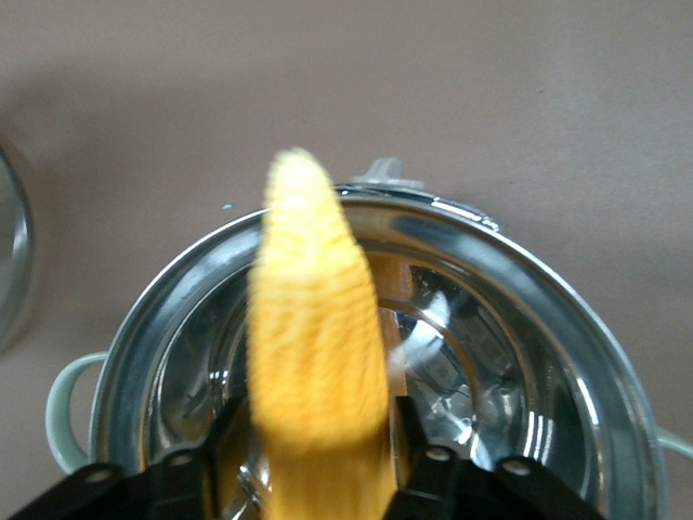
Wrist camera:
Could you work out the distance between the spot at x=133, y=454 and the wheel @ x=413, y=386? no wheel in view
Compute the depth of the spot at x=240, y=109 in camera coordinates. approx. 12.3 inches
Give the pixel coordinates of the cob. x=316, y=346
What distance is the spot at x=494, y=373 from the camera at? approx. 8.4 inches
